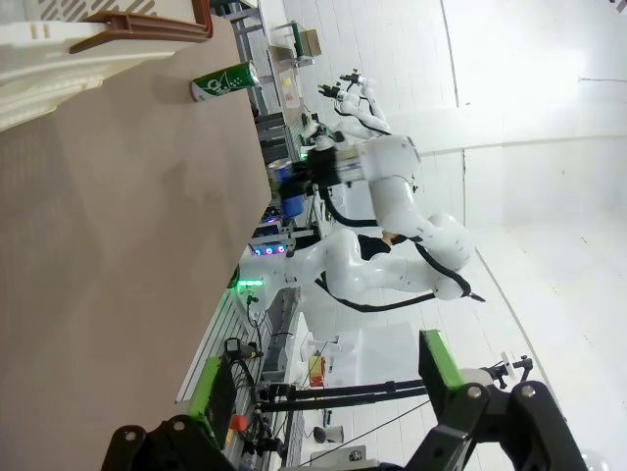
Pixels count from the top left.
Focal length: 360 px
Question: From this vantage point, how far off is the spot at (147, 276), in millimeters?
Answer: Somewhere near 454 mm.

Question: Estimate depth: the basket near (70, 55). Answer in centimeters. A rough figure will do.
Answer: Approximately 13 cm.

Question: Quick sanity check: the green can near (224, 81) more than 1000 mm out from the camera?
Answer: No

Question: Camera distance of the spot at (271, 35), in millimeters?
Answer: Roughly 2014 mm from the viewpoint.

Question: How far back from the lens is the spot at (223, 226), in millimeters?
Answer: About 738 mm.

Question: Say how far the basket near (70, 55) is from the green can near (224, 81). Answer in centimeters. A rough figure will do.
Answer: Around 54 cm.

